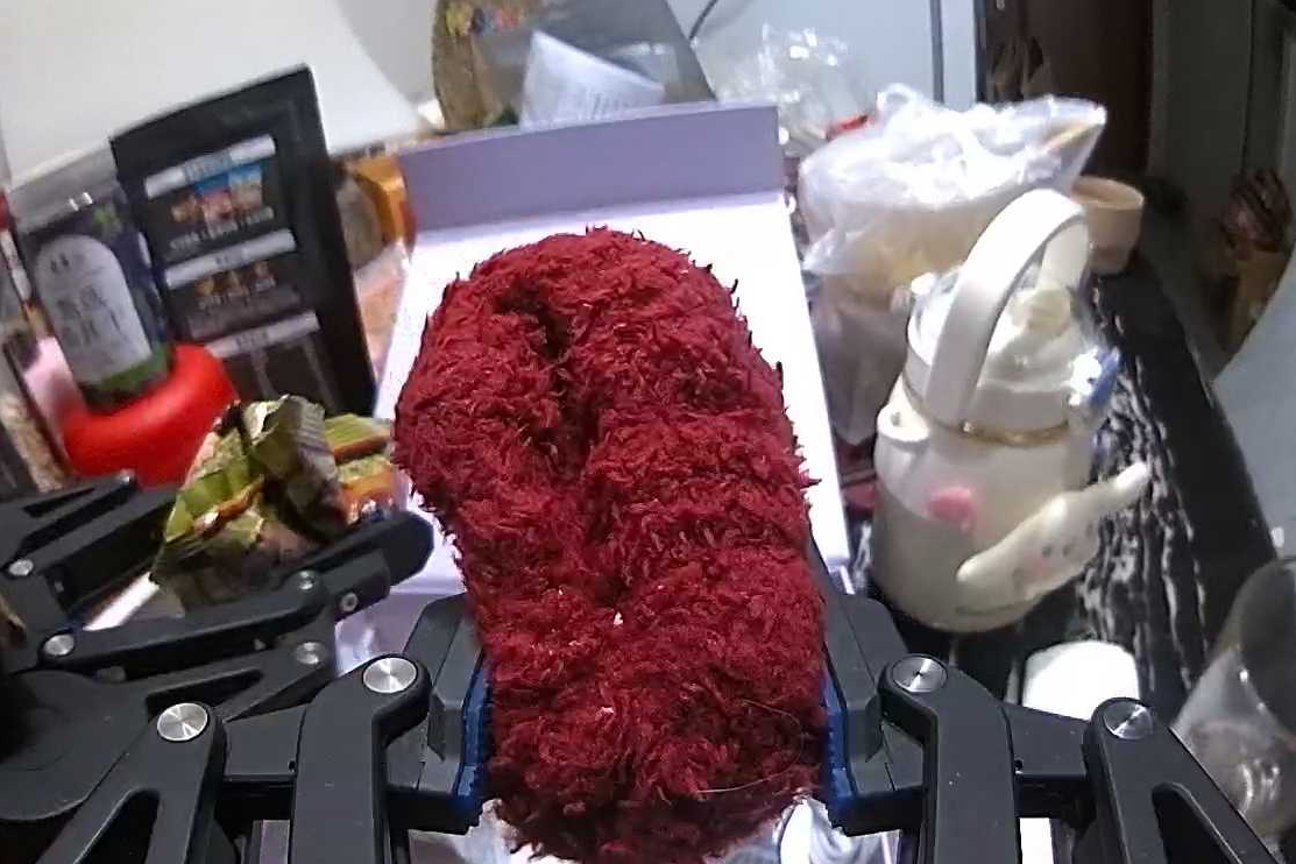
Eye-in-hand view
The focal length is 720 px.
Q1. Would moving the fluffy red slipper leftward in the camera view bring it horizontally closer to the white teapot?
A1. no

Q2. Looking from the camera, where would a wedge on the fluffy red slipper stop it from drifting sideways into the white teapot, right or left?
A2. right

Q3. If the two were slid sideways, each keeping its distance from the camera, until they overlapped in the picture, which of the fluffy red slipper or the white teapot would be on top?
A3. the fluffy red slipper

